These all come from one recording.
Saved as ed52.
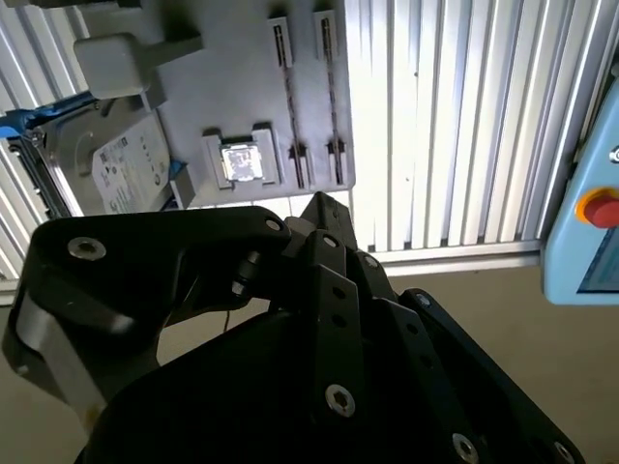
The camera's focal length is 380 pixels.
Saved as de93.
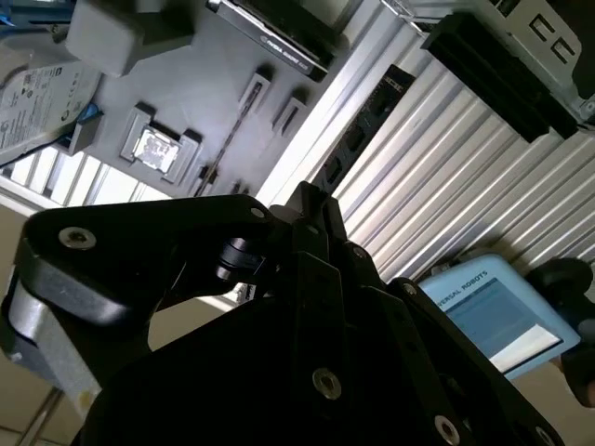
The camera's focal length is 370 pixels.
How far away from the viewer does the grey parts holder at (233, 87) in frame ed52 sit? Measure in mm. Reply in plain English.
Looking through the camera, the grey parts holder at (233, 87) in frame ed52 is about 327 millimetres away.

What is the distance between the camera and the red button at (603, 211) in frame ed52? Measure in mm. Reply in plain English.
The estimated depth of the red button at (603, 211) in frame ed52 from the camera is 328 millimetres.

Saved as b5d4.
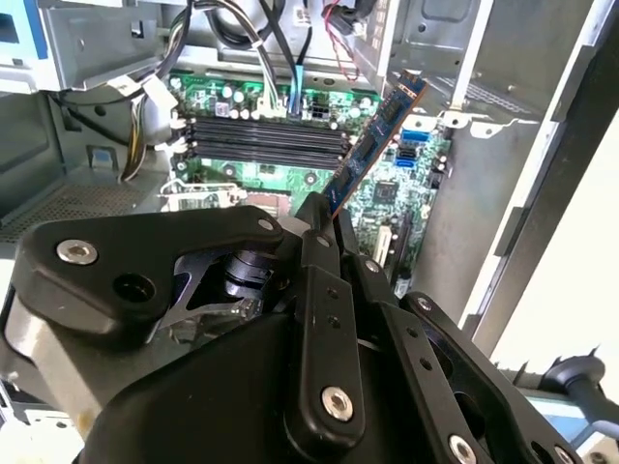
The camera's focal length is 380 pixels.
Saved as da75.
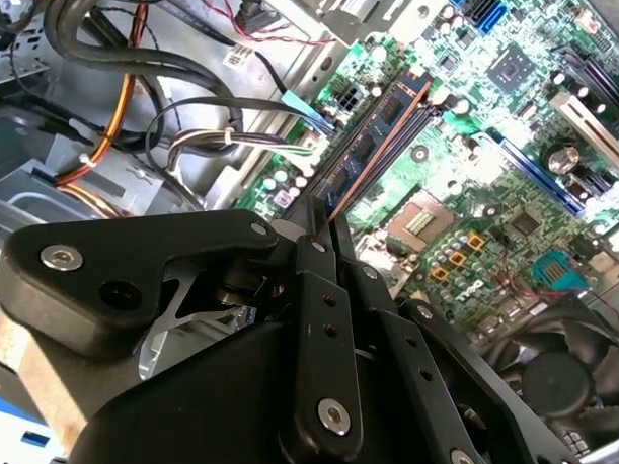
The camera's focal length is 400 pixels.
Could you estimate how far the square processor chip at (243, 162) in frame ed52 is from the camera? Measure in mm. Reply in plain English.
The camera is separated from the square processor chip at (243, 162) in frame ed52 by 351 millimetres.

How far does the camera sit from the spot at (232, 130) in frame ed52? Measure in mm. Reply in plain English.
Relative to the camera, the spot at (232, 130) in frame ed52 sits at a depth of 347 millimetres.

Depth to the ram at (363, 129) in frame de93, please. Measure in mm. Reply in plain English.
The ram at (363, 129) in frame de93 appears at a camera distance of 148 millimetres.

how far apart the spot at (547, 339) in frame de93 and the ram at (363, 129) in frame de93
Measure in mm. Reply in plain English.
Measured point to point, the spot at (547, 339) in frame de93 and the ram at (363, 129) in frame de93 are 451 millimetres apart.

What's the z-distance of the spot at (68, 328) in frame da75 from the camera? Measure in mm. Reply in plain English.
The photo places the spot at (68, 328) in frame da75 at a depth of 62 millimetres.

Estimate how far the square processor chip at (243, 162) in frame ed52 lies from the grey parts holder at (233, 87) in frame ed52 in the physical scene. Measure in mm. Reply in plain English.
Going straight from the grey parts holder at (233, 87) in frame ed52 to the square processor chip at (243, 162) in frame ed52 covers 65 millimetres.

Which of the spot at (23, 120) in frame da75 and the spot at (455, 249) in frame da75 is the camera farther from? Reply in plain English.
Of the pair the spot at (23, 120) in frame da75 and the spot at (455, 249) in frame da75, the one farther out is the spot at (455, 249) in frame da75.

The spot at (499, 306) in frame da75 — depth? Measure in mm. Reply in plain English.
Measured from the camera, the spot at (499, 306) in frame da75 is 350 millimetres away.

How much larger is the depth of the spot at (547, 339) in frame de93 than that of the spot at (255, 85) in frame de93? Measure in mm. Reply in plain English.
The spot at (547, 339) in frame de93 is more remote from the camera than the spot at (255, 85) in frame de93 by 145 millimetres.

